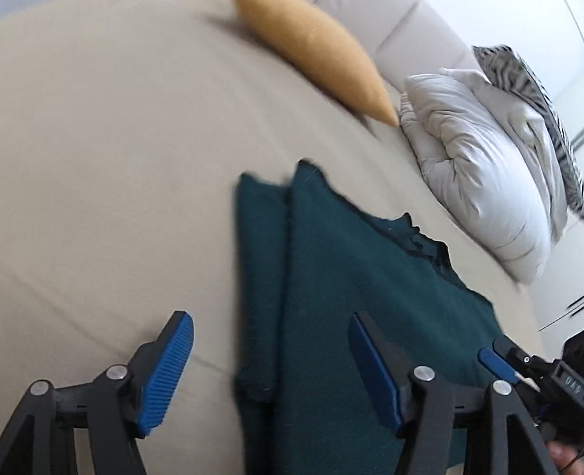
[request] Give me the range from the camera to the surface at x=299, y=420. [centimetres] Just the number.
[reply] 12.6
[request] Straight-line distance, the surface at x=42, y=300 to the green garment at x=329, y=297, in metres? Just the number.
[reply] 0.164
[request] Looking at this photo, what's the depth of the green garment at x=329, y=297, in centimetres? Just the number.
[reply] 18.6
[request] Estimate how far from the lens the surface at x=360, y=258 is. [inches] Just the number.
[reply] 9.3
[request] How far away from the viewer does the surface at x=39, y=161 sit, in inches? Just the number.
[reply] 4.4
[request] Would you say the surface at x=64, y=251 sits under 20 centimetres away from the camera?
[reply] Yes
